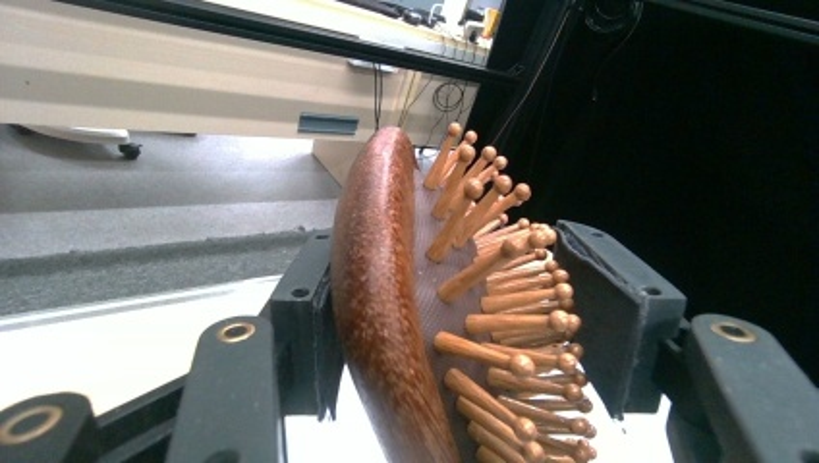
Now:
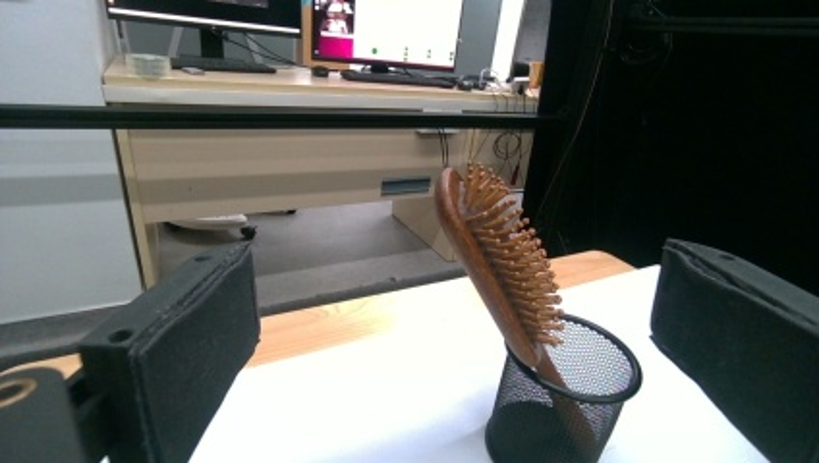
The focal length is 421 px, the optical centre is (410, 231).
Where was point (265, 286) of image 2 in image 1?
[142, 221]
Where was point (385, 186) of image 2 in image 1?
[303, 121]
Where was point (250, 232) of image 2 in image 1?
[132, 151]
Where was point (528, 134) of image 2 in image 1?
[472, 88]
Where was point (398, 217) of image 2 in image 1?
[319, 157]
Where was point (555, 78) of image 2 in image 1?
[512, 30]
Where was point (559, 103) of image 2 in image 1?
[512, 59]
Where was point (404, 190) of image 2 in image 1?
[326, 129]
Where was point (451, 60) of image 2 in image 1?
out of view
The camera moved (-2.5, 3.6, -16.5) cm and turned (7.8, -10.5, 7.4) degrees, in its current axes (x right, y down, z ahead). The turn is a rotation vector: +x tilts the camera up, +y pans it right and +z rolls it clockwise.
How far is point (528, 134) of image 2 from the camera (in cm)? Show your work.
Same point in image 1: (472, 88)
Lens distortion: small
Without the rotation = (472, 88) rotated by (-7.8, 10.5, -7.4) degrees = (534, 133)
Disparity in x = 534 - 528 = 6 px, too small to triangulate
Depth by eye ~ 175.1 cm
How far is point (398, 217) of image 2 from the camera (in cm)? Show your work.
Same point in image 1: (319, 157)
Lens distortion: small
Without the rotation = (319, 157) rotated by (-7.8, 10.5, -7.4) degrees = (393, 223)
Disparity in y = 223 - 217 = 6 px, too small to triangulate
Depth by eye ~ 221.2 cm
